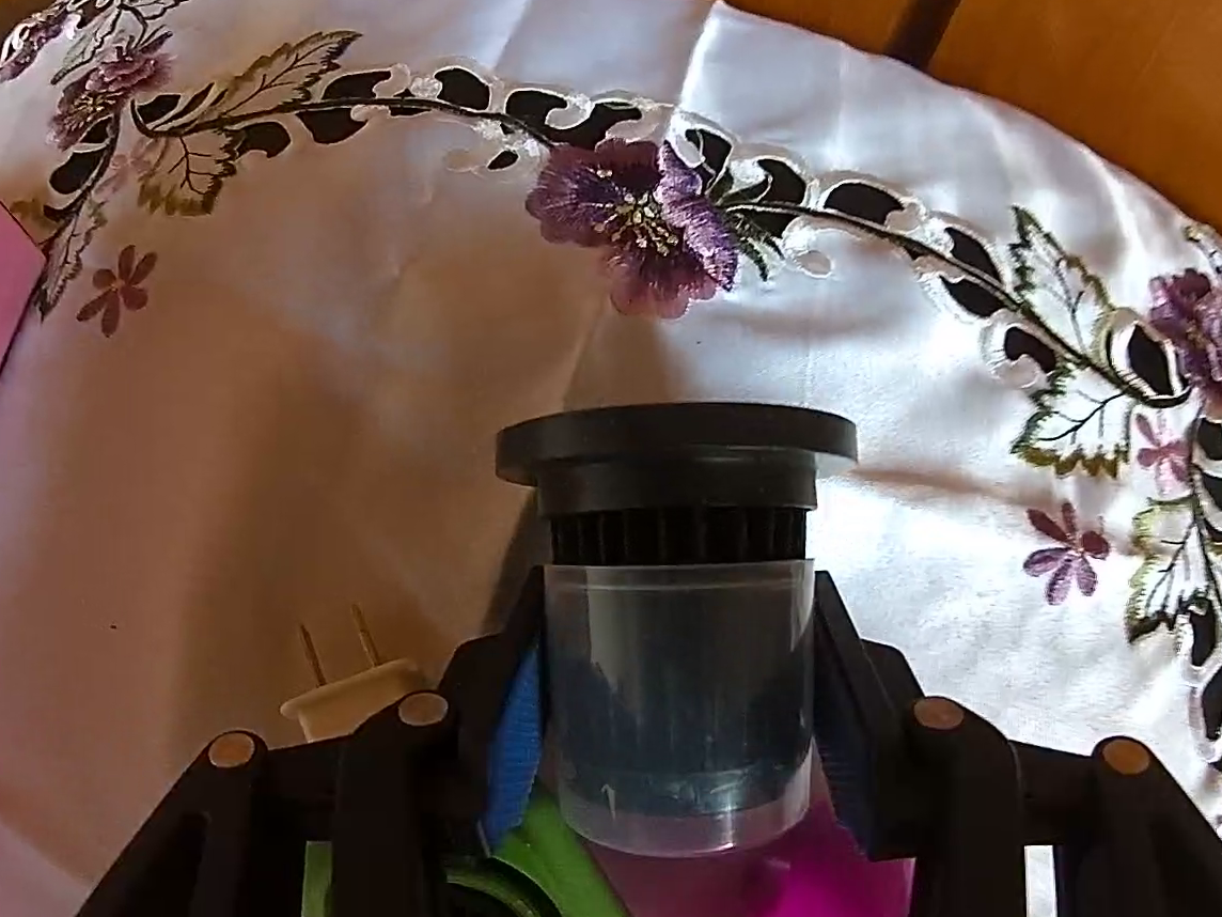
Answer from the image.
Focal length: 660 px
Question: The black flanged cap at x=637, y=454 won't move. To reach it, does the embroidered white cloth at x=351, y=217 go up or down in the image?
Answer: Down.

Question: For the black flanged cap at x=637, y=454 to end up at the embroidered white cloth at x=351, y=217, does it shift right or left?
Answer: Left.

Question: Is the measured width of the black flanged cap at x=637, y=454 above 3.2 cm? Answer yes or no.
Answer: No.

